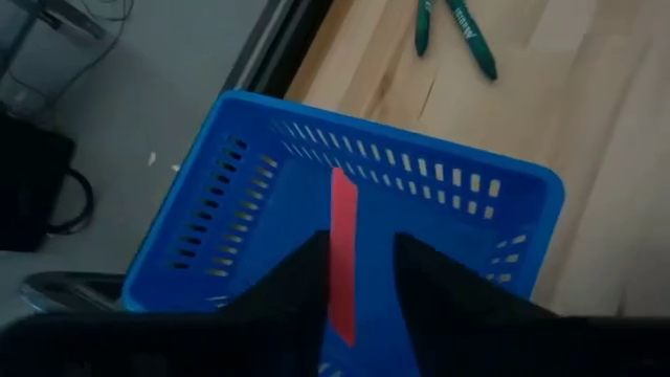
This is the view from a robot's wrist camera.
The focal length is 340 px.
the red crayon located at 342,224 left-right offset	Left: 0.8cm.
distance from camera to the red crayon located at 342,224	10.3cm.
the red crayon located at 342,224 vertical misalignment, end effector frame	Up: 1.1cm.
